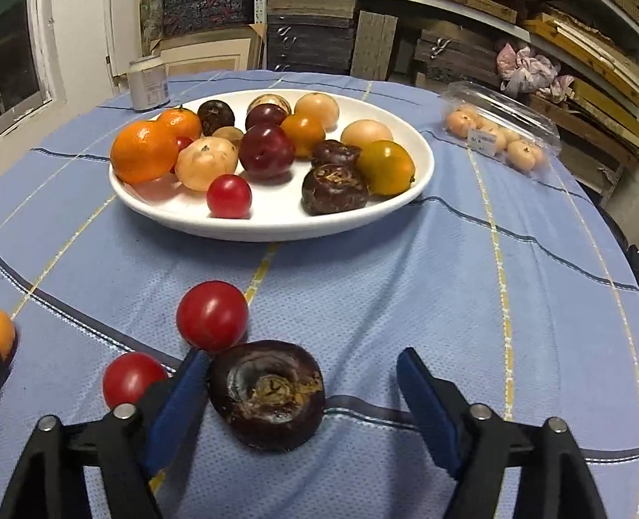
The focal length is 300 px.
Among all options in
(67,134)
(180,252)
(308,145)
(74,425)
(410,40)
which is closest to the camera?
(74,425)

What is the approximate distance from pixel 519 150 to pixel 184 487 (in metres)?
0.447

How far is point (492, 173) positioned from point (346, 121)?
174 millimetres

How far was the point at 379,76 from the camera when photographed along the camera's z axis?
1.113 metres

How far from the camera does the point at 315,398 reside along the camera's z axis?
0.327 ft

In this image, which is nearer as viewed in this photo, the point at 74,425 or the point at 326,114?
the point at 74,425

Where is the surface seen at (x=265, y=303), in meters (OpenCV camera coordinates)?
(-0.028, 0.022, 0.148)

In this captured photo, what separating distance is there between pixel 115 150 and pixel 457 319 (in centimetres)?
23.2

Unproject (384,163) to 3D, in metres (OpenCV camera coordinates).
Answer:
(0.042, -0.061, 0.178)

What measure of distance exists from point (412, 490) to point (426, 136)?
35.3 centimetres

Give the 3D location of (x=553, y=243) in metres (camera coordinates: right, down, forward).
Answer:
(0.219, -0.019, 0.211)

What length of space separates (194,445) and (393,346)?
0.102 m

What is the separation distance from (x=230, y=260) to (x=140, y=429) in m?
0.116

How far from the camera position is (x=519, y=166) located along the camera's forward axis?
306 mm

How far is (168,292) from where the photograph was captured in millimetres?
146

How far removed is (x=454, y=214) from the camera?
0.216m

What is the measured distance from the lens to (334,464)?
96 mm

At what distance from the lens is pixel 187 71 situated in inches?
43.88

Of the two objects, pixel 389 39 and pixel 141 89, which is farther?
pixel 389 39

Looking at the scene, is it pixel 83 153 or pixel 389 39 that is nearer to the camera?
pixel 83 153

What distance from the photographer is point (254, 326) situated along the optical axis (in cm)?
13.8

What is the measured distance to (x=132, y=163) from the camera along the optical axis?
149 mm

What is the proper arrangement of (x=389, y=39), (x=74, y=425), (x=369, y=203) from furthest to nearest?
(x=389, y=39), (x=369, y=203), (x=74, y=425)
